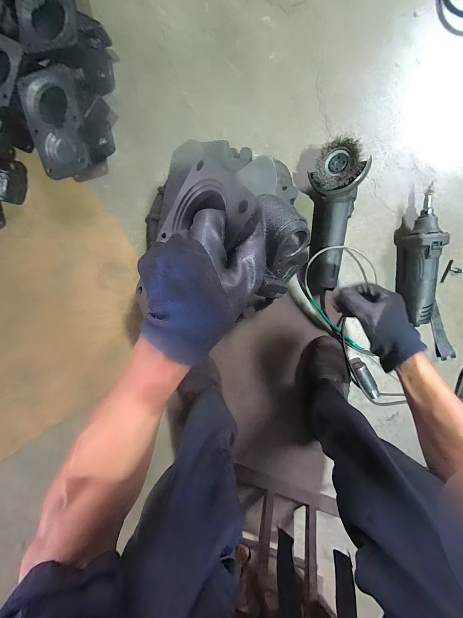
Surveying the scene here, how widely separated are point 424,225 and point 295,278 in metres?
0.28

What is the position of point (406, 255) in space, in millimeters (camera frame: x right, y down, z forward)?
(393, -121, 514)

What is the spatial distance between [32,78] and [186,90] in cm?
29.8

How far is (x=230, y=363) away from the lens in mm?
610

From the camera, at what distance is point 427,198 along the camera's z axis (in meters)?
0.48

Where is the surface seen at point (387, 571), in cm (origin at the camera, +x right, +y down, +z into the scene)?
(13.6, 22.9, 20.1)

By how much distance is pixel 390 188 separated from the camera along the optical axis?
0.52 metres

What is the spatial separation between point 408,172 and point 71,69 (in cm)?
73.5

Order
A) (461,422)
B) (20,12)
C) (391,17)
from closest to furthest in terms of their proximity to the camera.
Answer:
(461,422)
(20,12)
(391,17)

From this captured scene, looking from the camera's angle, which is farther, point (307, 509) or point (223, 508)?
point (307, 509)

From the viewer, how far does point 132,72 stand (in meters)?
0.54

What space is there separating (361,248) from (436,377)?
13.23 inches

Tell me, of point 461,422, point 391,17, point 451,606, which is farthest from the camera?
point 391,17

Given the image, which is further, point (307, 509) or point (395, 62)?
point (307, 509)

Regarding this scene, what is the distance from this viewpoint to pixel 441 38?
1.572 ft

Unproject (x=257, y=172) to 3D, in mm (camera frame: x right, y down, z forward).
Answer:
(42, -218, 367)

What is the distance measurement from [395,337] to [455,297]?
0.36 metres

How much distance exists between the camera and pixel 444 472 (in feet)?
0.93

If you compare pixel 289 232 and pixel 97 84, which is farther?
pixel 97 84

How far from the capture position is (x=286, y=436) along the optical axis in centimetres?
61.8

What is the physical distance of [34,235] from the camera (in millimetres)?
593

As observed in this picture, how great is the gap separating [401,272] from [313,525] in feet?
2.14

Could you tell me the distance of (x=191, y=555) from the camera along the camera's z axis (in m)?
0.21
